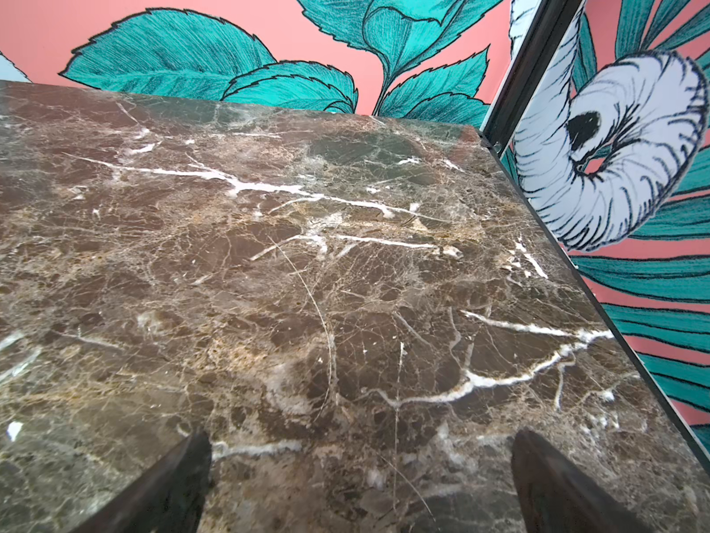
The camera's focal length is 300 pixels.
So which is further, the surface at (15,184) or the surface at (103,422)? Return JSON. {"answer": "surface at (15,184)"}
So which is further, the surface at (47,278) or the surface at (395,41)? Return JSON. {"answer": "surface at (395,41)"}
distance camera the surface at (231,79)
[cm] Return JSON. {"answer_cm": 36.8}
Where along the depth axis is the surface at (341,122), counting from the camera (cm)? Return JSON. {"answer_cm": 36.0}
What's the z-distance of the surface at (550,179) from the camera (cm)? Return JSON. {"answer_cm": 36.6}
